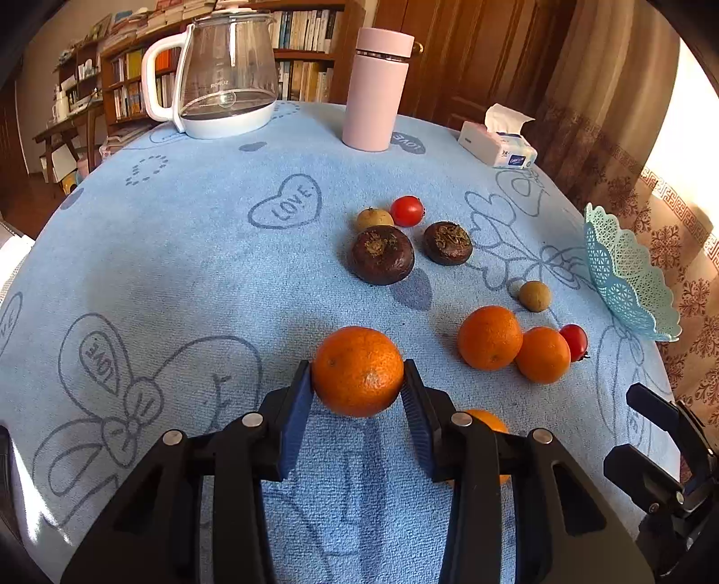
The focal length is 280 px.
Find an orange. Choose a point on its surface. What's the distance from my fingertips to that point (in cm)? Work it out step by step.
Where the fingertips would meet: at (356, 368), depth: about 13.1 cm
Orange: at (358, 368), depth: about 10.1 cm
Forward = object depth - fingertip depth = 10.1 - 13.1 = -3.0 cm
Right of the fingertips: about 0.1 cm
Down from the fingertips: about -0.8 cm
Total distance = sqrt(forward^2 + right^2 + down^2) = sqrt((-3.0)^2 + 0.1^2 + (-0.8)^2) = 3.1 cm
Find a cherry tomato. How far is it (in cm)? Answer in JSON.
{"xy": [408, 211], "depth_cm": 21.3}
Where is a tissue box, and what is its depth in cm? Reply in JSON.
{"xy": [500, 151], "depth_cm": 34.1}
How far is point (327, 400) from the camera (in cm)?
10.5
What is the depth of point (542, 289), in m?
0.182
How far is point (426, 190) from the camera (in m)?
0.269
